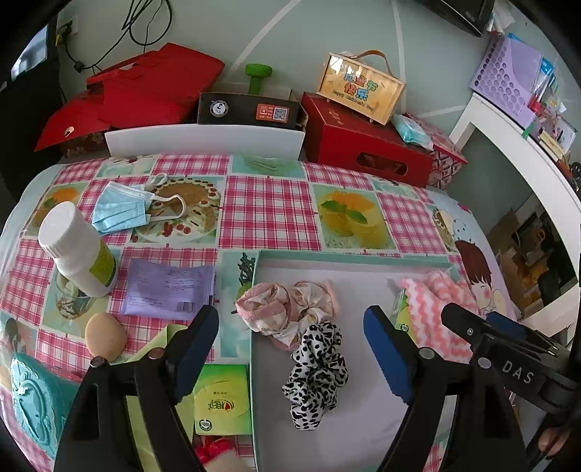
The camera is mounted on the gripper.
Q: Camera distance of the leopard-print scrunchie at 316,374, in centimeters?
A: 16.2 centimeters.
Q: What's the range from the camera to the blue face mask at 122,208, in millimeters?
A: 218 millimeters.
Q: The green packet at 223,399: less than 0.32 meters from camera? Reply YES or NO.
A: YES.
